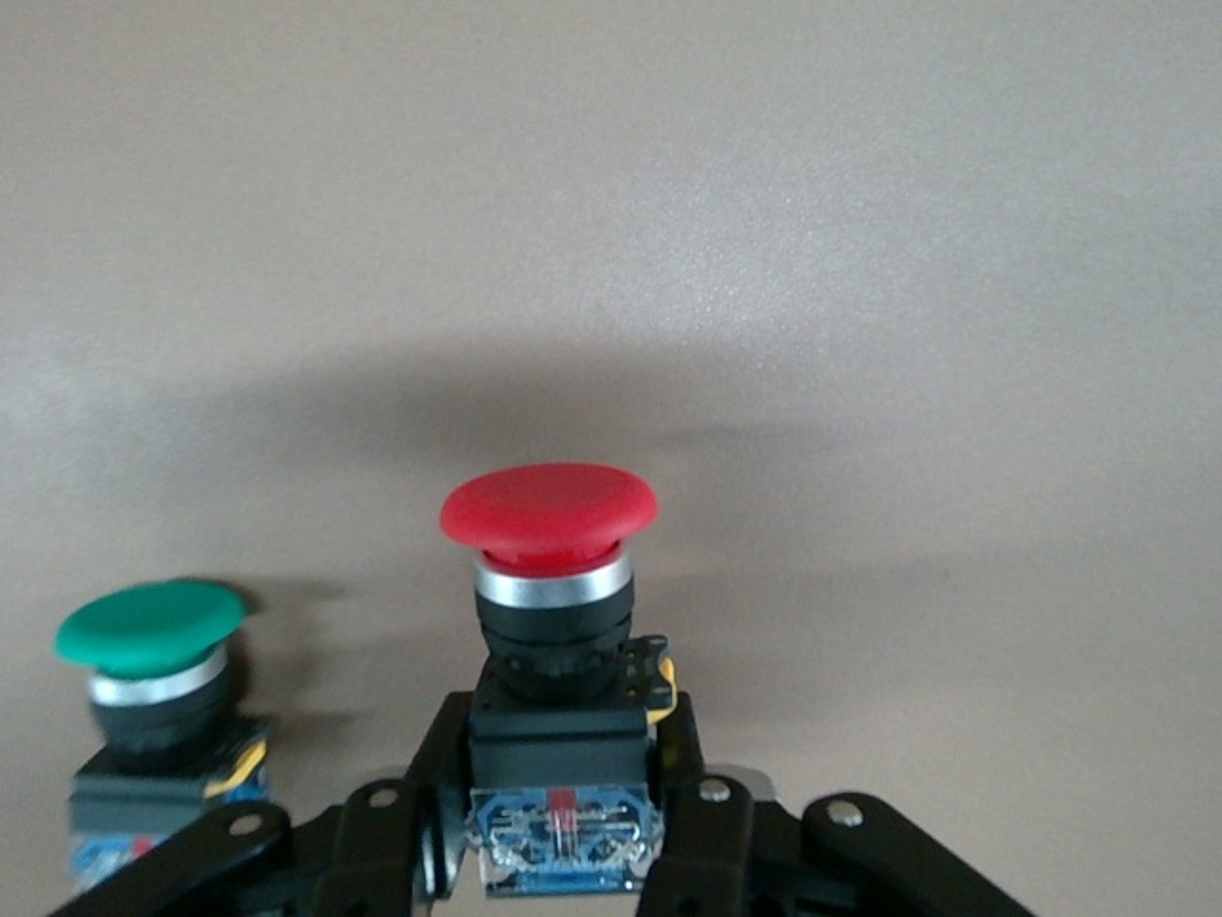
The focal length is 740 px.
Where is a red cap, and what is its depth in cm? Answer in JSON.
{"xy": [541, 520], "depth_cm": 12.9}
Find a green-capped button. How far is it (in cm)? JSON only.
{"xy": [155, 629], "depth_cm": 17.2}
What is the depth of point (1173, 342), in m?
0.182
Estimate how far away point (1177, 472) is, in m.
0.187
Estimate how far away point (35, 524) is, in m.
0.194
